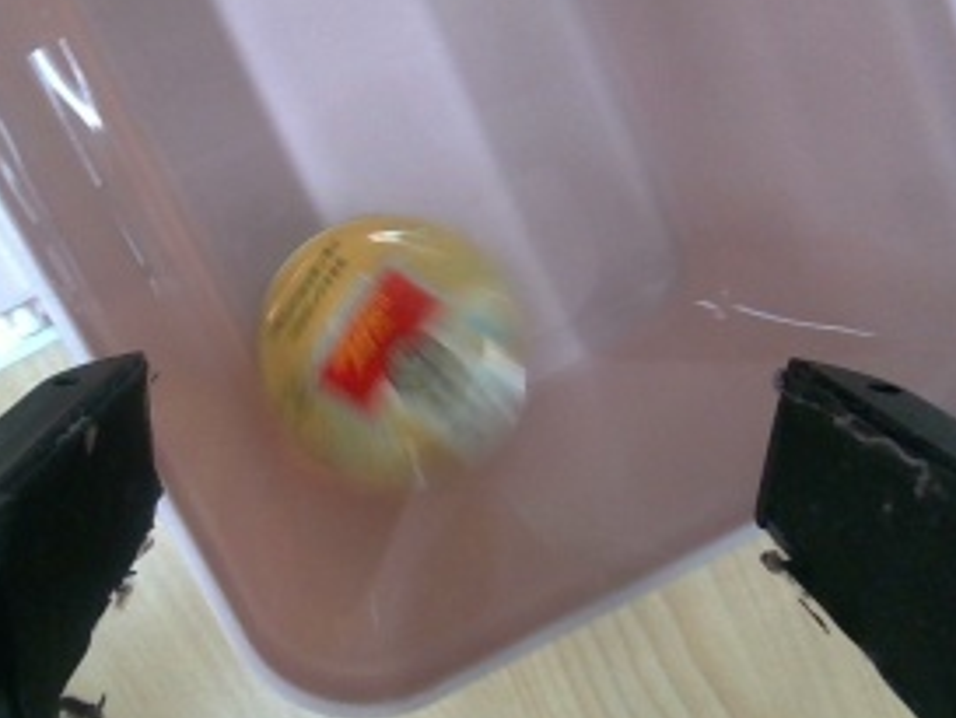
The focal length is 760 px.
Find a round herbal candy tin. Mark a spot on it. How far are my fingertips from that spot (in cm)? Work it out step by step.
Where the fingertips would meet: at (440, 408), depth ≈ 11.2 cm
Round herbal candy tin: at (390, 337), depth ≈ 22.2 cm
Ahead = object depth - fingertip depth = 22.2 - 11.2 = 11.0 cm
Right of the fingertips ≈ -0.6 cm
Down from the fingertips ≈ -1.4 cm
Straight-line distance = sqrt(ahead^2 + right^2 + down^2) = sqrt(11.0^2 + (-0.6)^2 + (-1.4)^2) = 11.1 cm
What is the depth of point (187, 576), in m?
0.262
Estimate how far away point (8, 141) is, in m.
0.128
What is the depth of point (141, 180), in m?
0.230
